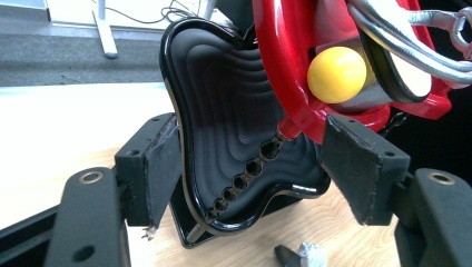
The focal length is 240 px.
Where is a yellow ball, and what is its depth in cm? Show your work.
Location: (338, 69)
Endpoints: (336, 47), (336, 102)
Apparent size = 102 − 47 = 55 px
Real size ≈ 3.0 cm
Depth = focal length × real size ÷ apparent size = 240 × 3.0 ÷ 55 = 13.1 cm
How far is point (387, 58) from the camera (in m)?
0.128
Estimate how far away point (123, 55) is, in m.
1.471
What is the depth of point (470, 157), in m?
0.741
